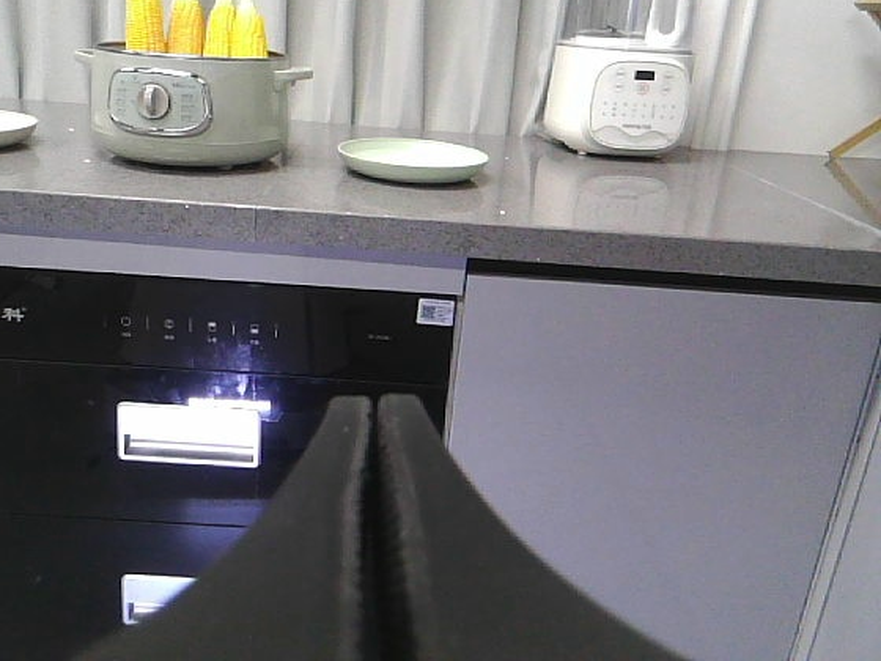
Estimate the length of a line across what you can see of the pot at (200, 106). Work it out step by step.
Real size ~ 23.6 cm
Opposite edges: (90, 100), (287, 112)
Size in the image = sqrt((287 - 90)**2 + (112 - 100)**2) = 197 px
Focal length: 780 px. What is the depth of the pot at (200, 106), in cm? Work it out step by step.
Depth = focal length * real size / size in the image = 780 * 23.6 / 197 = 93.4 cm
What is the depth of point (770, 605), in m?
0.990
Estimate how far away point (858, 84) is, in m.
1.406
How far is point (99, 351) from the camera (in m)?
0.892
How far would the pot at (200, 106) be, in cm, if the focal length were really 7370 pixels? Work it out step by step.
Depth = focal length * real size / size in the image = 7370 * 23.6 / 197 = 882.9 cm
